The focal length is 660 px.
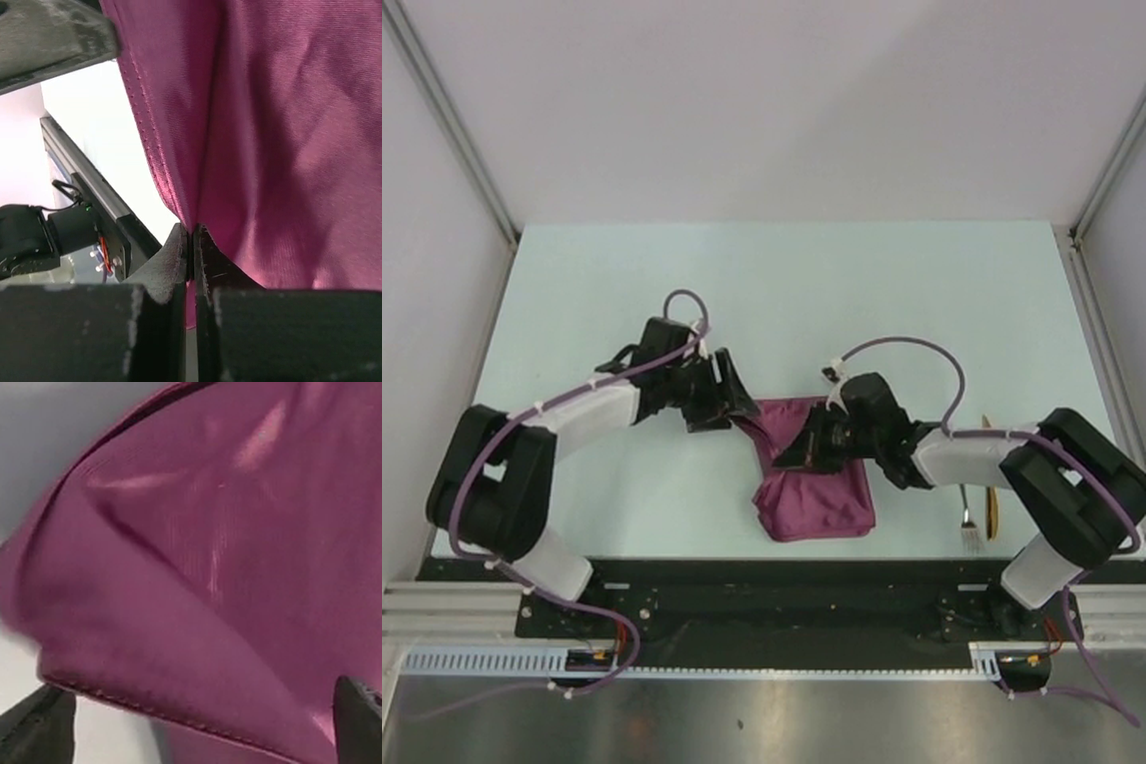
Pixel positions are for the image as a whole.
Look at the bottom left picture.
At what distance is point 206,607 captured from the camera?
0.203 m

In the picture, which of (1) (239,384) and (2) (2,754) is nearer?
(2) (2,754)

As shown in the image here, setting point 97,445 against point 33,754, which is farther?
point 97,445

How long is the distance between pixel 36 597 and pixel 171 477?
50mm

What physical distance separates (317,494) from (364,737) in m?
0.123

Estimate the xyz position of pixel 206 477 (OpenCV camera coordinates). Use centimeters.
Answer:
(0.5, -2.8, 19.4)

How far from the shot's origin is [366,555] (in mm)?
260

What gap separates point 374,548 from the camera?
10.32 inches

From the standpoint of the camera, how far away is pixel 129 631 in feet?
0.582

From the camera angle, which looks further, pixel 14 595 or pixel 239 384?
pixel 239 384

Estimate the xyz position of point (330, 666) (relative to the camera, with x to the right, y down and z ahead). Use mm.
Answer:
(58, 38, 271)

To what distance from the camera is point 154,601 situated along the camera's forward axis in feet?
0.598

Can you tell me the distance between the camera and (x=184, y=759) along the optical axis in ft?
0.770

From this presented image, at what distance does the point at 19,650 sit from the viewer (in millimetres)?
179

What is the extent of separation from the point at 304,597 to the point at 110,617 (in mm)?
95

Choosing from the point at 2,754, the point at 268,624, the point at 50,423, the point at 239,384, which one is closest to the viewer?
the point at 2,754

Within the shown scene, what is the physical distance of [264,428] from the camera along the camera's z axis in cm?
20.2

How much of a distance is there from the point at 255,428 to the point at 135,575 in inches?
2.35

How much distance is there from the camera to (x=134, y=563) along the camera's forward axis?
0.178m

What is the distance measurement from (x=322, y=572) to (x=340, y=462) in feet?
0.135

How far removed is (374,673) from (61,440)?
0.619 ft

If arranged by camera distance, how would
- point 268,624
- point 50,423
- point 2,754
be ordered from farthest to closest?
point 268,624 > point 50,423 > point 2,754

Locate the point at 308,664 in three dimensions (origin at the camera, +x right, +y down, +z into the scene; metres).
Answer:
(0.047, 0.036, 0.260)
